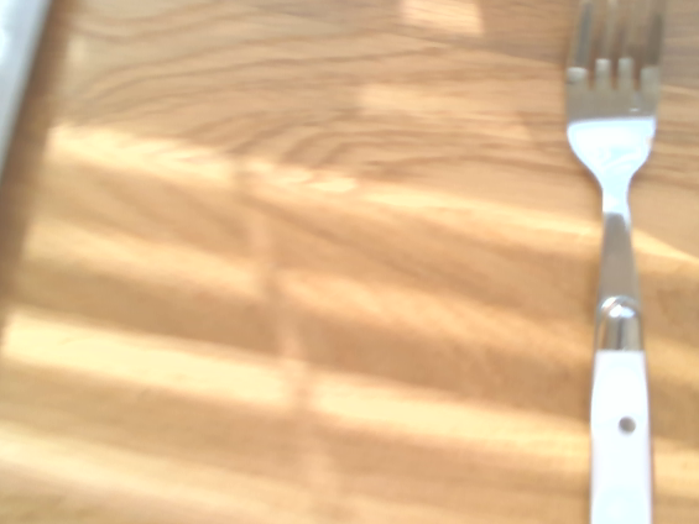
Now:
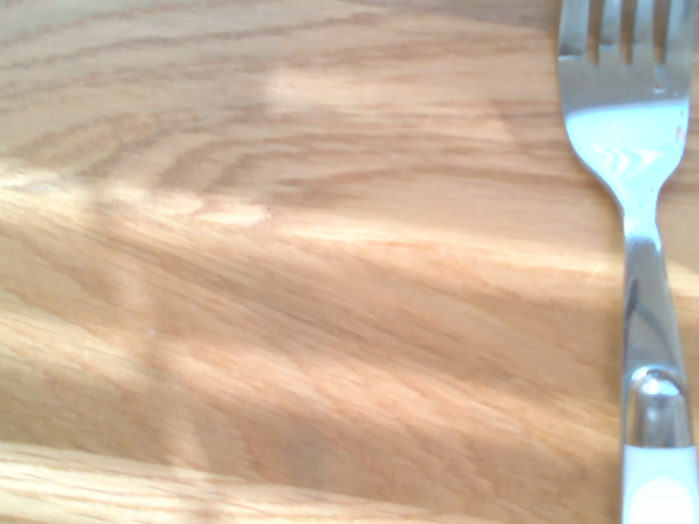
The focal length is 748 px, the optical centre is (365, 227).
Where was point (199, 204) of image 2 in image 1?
[309, 176]
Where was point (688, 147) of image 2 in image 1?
[653, 150]
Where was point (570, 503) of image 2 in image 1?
[558, 395]
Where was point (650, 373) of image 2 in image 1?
[615, 302]
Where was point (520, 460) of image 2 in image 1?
[524, 364]
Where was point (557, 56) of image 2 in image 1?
[564, 82]
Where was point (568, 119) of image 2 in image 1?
[569, 126]
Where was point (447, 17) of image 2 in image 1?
[488, 53]
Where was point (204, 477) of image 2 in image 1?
[303, 366]
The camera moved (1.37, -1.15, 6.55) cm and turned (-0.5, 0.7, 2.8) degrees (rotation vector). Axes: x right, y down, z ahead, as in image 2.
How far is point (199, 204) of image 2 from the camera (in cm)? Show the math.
Match in image 1: (309, 176)
Lens distortion: small
Corrected for the turn = (309, 176) rotated by (0.5, -0.7, -2.8) degrees = (297, 172)
Shift in x = 297 - 199 = 98 px
Pixels from centre = 297 - 365 = -68 px
Depth = (focal length * move right - pixels from centre * move ahead) / shift = (748 * 1.37 - (-68) * 6.55) / 98 = (1024.76 - (-445.4)) / 98 = 1470.16 / 98 = 15.0 cm
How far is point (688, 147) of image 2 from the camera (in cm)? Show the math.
Match in image 1: (653, 150)
Lens distortion: small
Corrected for the turn = (653, 150) rotated by (0.5, -0.7, -2.8) degrees = (639, 130)
Shift in x = 639 - 688 = -49 px
Pixels from centre = 639 - 365 = 274 px
Depth = (focal length * move right - pixels from centre * move ahead) / shift = (748 * 1.37 - 274 * 6.55) / (-49) = (1024.76 - 1794.7) / (-49) = -769.94 / (-49) = 15.7 cm
